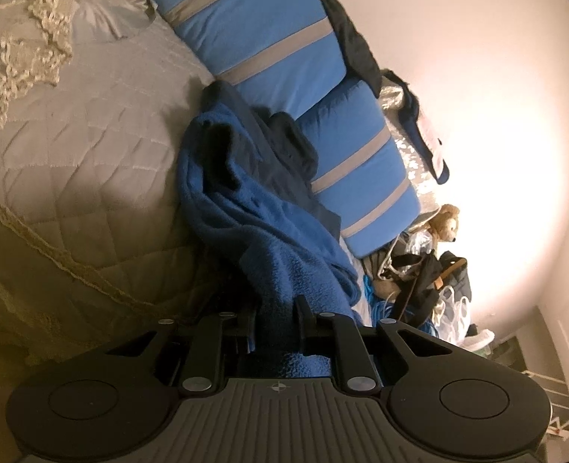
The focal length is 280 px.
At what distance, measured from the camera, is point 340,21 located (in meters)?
0.53

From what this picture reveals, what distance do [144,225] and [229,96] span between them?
0.980ft

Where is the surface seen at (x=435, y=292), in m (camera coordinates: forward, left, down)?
(1.033, -0.646, 0.258)

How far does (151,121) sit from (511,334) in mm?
4032

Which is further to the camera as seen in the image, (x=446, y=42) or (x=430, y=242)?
(x=430, y=242)

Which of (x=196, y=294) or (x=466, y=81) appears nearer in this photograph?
(x=196, y=294)

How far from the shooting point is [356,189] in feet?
2.63

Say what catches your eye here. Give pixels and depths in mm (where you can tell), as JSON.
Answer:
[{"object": "blue fleece garment", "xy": [281, 258]}, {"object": "quilted bedspread", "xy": [79, 164], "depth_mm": 168}, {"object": "blue striped cushions", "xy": [281, 56], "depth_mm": 515}, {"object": "dark navy garment", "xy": [281, 153]}, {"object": "stuffed toy", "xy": [444, 224], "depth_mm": 1228}]

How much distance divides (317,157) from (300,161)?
5.7 centimetres

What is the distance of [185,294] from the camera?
9.36 inches

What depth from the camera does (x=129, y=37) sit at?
284mm

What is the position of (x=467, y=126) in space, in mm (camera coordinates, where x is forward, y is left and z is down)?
(1005, -849, -493)

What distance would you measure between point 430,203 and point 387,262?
0.38 meters

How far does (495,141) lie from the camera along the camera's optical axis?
1.03 metres

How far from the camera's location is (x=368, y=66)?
25.87 inches

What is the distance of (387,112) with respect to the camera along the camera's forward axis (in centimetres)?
80.8

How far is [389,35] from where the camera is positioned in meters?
0.77

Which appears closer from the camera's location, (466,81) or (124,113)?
(124,113)
